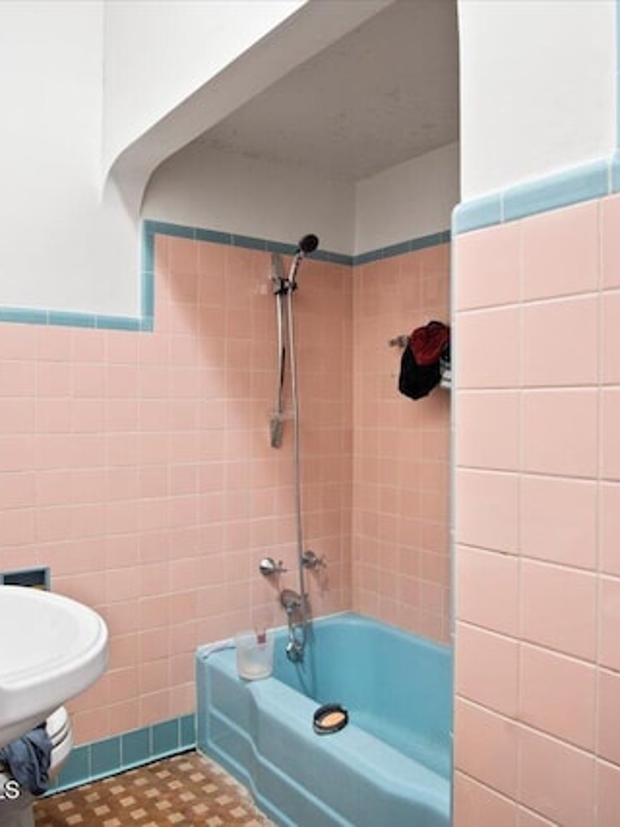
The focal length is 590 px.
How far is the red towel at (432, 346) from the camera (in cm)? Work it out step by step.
Edge pixels: (430, 321), (429, 365)
True size ≈ 16.2 cm
Apparent size = √((430 - 429)² + (365 - 321)²) = 44 px
Depth = focal length · true size / apparent size = 590 · 16.2 / 44 = 217.2 cm
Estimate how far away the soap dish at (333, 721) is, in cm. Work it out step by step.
Edge pixels: (311, 719), (350, 719)
True size ≈ 11.1 cm
Apparent size = 350 - 311 = 39 px
Depth = focal length · true size / apparent size = 590 · 11.1 / 39 = 167.9 cm
